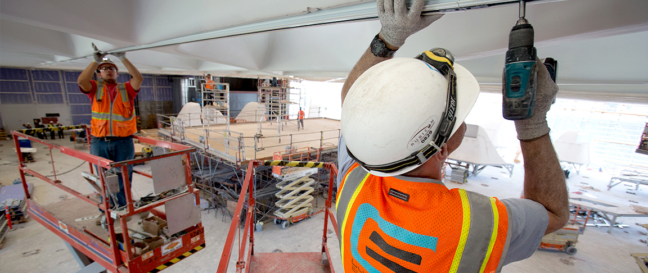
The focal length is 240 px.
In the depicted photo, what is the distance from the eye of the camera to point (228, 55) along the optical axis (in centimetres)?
369

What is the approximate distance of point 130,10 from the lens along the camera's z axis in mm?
2156

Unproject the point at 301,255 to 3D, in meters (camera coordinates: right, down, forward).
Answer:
(-0.33, 1.71, 3.46)

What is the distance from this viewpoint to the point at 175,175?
11.8 ft

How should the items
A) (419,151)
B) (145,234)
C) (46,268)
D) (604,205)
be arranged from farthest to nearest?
1. (604,205)
2. (46,268)
3. (145,234)
4. (419,151)

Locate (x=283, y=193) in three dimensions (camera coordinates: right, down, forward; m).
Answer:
(-1.50, 2.09, 8.84)

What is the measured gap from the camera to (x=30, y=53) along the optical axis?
492cm

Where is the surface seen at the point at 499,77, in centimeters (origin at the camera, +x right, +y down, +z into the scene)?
(272, -91, 372)

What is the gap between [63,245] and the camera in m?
5.88

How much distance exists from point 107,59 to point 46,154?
13928 millimetres

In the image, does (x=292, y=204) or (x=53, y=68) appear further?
(x=53, y=68)

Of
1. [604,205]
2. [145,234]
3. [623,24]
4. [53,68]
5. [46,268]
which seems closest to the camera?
[623,24]

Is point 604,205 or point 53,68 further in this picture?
point 53,68

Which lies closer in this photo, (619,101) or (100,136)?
(100,136)

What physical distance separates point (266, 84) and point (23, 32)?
40.0 ft

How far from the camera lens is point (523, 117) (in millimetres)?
896

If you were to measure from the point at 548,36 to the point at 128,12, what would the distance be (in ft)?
11.2

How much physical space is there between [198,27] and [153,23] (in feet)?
1.60

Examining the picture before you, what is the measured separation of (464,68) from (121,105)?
4.87 metres

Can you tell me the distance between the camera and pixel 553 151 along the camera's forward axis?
3.48ft

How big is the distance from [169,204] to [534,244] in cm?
392

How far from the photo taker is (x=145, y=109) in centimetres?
1812

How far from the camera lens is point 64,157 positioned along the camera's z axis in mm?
12438
